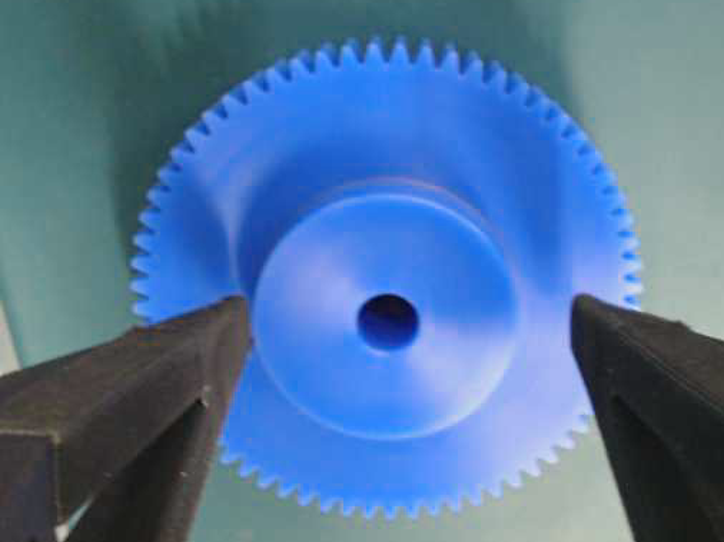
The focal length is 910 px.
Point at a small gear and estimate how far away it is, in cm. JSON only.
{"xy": [408, 213], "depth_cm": 16.8}
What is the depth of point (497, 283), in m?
0.174
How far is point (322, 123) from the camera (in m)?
0.170
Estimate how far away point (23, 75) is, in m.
0.181
